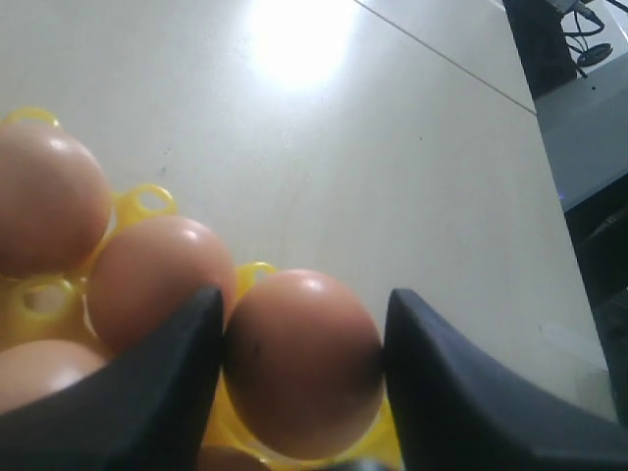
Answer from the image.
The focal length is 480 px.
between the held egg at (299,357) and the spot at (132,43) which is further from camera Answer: the spot at (132,43)
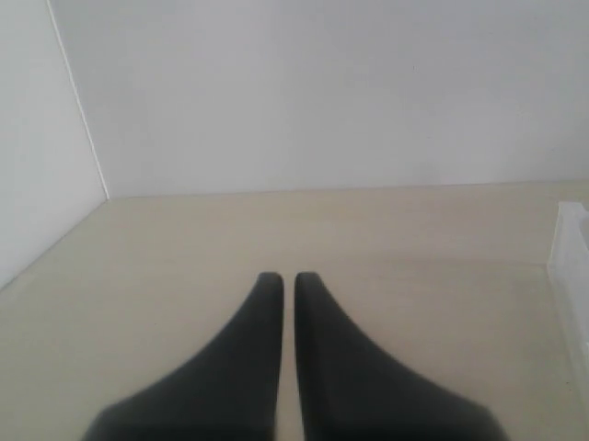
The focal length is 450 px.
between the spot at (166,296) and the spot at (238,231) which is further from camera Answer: the spot at (238,231)
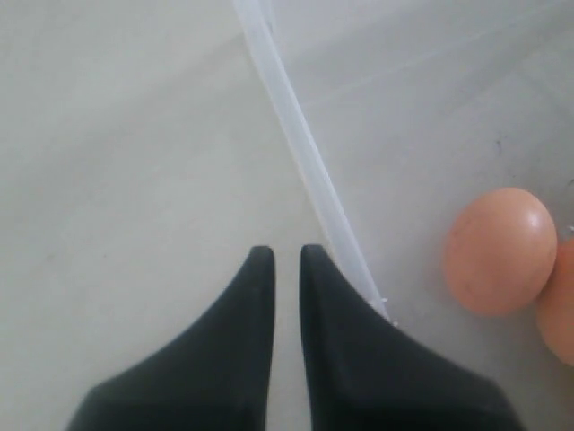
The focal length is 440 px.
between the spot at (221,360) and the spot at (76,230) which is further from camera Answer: the spot at (76,230)
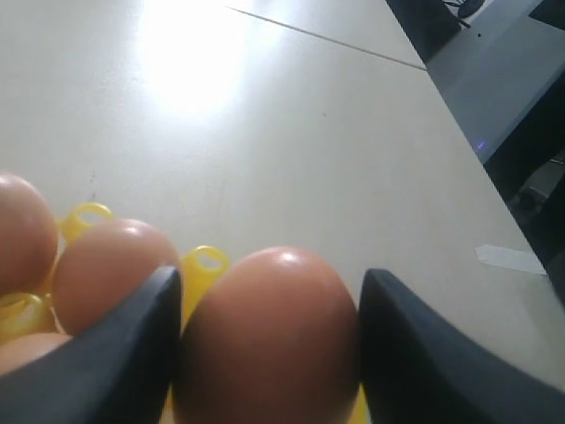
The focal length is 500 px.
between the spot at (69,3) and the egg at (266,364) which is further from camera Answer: the spot at (69,3)
